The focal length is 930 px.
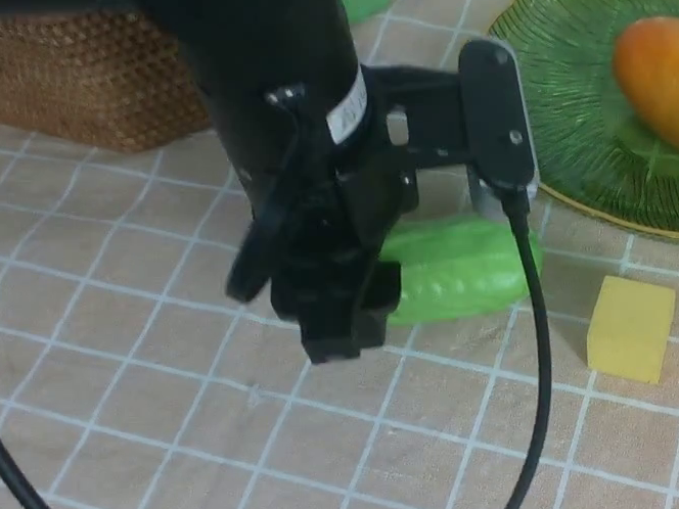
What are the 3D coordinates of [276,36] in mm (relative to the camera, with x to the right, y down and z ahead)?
(-19, -67, 295)

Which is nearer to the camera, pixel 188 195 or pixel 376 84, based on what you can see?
pixel 376 84

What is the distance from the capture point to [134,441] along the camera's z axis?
48.8 cm

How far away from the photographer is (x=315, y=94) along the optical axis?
319mm

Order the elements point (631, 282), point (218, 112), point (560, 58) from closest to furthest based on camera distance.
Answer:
point (218, 112), point (631, 282), point (560, 58)

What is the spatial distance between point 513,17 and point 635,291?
20.7 cm

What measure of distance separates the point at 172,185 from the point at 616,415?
0.30 meters

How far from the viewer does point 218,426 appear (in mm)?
481

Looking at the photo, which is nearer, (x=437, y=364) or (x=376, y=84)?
(x=376, y=84)

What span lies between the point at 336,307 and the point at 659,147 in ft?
0.83

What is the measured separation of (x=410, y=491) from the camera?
43.4cm

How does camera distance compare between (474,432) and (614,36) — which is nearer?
(474,432)

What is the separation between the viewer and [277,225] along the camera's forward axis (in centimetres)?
34.5

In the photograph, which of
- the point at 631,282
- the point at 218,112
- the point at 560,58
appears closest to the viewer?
the point at 218,112

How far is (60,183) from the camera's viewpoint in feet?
2.01

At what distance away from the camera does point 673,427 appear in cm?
41.8

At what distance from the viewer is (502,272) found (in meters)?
0.43

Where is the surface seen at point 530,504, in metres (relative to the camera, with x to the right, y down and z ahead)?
(0.087, 0.115, 0.414)

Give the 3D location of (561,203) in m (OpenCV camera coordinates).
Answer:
(0.124, -0.029, 0.510)

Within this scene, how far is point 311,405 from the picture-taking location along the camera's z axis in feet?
1.56

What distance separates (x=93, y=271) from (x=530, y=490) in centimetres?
28.7

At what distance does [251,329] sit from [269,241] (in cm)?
17.1

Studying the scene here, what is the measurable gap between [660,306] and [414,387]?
0.13 metres
